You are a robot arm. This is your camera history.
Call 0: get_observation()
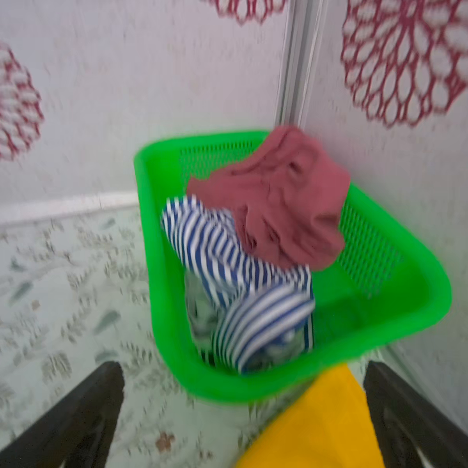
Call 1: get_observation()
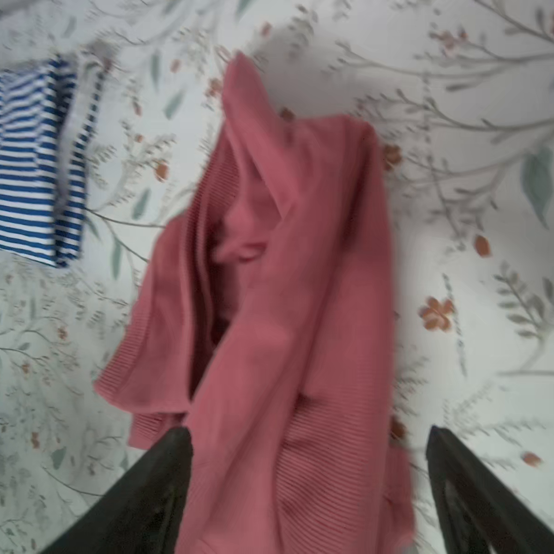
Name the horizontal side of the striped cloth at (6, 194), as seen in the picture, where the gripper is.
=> Right
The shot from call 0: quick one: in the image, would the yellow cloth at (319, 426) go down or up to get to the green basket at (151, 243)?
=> Up
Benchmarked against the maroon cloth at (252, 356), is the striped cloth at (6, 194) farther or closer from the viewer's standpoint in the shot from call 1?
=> Farther
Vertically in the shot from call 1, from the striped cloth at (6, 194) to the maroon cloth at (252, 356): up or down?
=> Down
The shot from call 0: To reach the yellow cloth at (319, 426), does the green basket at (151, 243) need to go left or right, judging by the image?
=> Right
